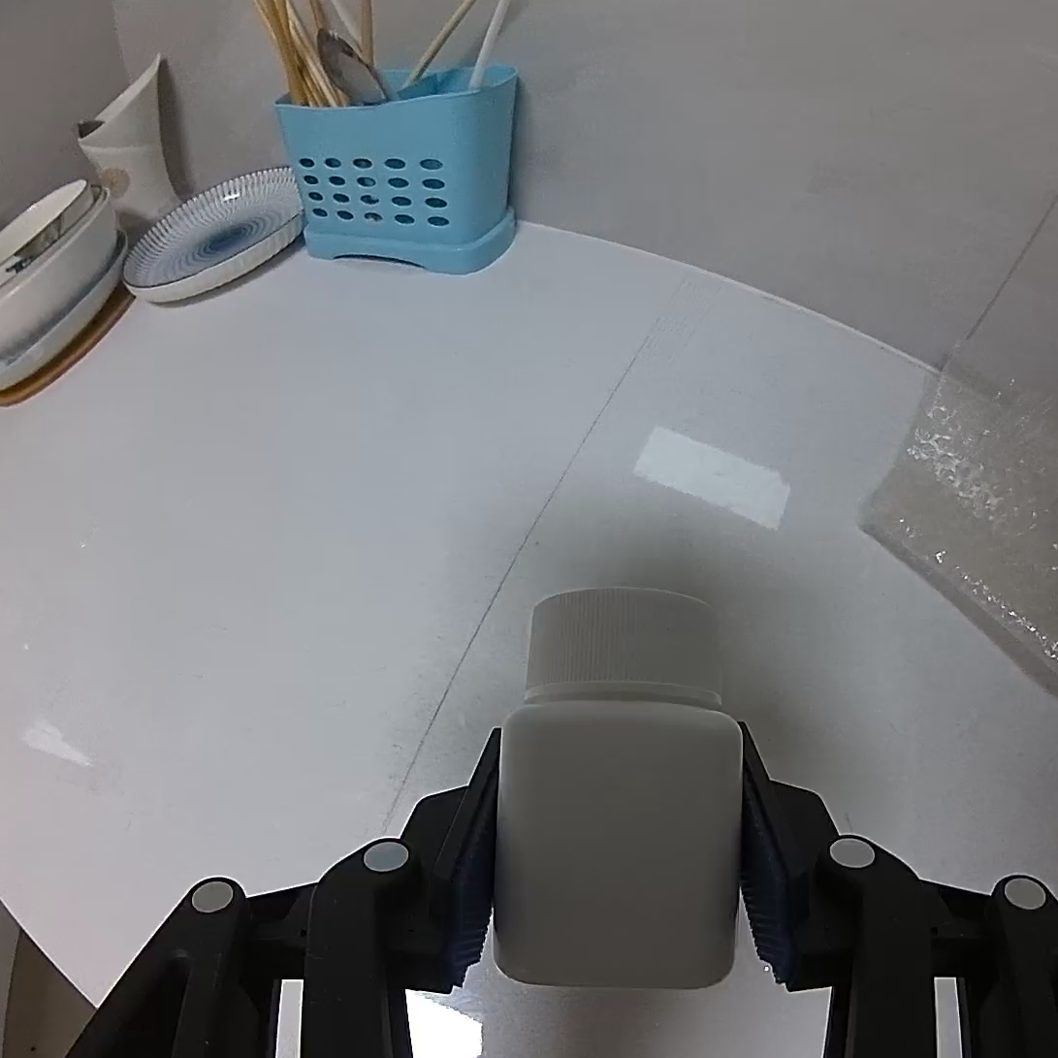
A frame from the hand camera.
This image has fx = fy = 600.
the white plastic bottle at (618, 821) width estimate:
41 mm
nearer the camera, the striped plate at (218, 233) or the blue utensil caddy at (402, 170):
The blue utensil caddy
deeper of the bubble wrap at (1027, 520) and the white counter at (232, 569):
The bubble wrap
